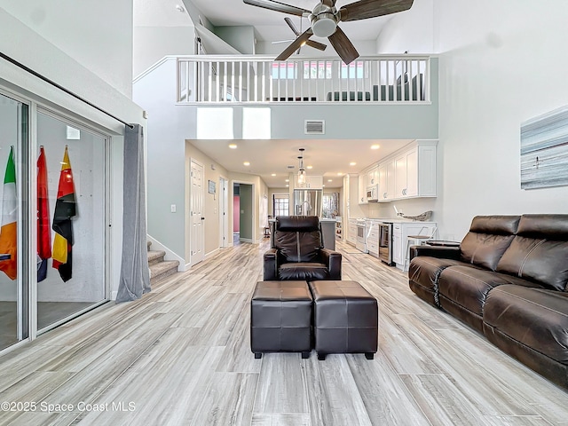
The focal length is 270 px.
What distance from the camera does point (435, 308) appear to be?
2.99 m

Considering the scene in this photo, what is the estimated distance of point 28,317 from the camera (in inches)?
86.4

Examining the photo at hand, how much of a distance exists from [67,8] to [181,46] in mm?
4263

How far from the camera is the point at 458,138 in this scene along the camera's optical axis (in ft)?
13.7

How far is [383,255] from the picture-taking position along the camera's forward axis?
5613 mm

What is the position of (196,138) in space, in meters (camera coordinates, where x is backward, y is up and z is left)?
(-4.82, 1.35, 1.58)

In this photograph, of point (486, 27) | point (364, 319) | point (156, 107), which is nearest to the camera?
point (364, 319)

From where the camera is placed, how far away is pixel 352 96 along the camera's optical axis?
4934 millimetres

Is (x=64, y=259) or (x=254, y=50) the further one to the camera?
(x=254, y=50)

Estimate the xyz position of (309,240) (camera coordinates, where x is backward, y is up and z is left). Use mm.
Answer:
(-3723, -390, -353)

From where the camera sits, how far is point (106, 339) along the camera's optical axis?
2256 mm

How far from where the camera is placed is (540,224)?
2.44 m

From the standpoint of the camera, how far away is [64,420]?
138 cm

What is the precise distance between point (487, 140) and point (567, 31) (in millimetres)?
1271

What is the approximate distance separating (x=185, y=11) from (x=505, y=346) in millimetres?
7710

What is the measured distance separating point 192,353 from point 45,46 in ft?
9.09

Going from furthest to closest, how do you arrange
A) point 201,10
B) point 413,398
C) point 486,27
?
1. point 201,10
2. point 486,27
3. point 413,398

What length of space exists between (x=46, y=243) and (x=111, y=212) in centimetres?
89

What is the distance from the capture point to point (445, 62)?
4.51 metres

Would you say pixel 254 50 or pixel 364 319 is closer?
pixel 364 319

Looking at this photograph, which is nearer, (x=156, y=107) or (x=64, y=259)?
(x=64, y=259)

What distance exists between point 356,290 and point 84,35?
3665mm

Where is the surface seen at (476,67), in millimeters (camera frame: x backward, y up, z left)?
(-3760, 2057, -2707)
